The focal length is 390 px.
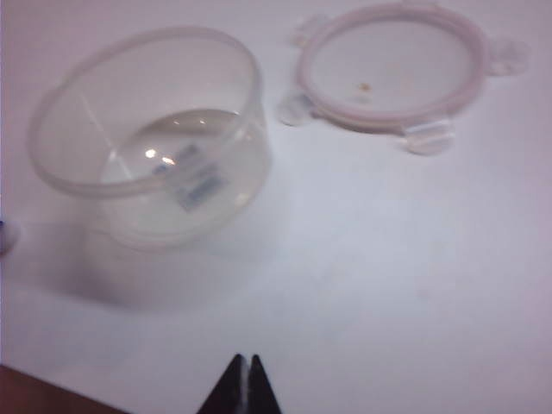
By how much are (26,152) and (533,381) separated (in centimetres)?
43.4

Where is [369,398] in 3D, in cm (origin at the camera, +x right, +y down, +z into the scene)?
(4.5, 9.7, 19.8)

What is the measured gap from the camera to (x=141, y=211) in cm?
30.2

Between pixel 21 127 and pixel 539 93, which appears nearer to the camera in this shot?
pixel 539 93

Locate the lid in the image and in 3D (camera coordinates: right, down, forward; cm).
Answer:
(392, 73), at (9.6, -11.4, 33.9)

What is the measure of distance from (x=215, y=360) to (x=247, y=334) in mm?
23

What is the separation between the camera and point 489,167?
26.5 cm

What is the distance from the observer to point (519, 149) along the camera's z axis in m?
0.27

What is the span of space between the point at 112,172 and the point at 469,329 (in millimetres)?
290

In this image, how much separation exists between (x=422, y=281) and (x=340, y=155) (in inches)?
4.45

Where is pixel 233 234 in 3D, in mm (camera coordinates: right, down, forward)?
(-33, 20, 274)

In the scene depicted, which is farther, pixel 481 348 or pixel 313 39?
pixel 313 39

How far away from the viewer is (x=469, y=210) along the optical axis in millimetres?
250

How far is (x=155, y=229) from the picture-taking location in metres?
0.29

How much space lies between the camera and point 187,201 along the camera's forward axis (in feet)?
0.98

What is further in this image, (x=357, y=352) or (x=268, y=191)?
(x=268, y=191)

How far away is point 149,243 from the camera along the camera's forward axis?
282mm

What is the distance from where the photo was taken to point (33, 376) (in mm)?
242
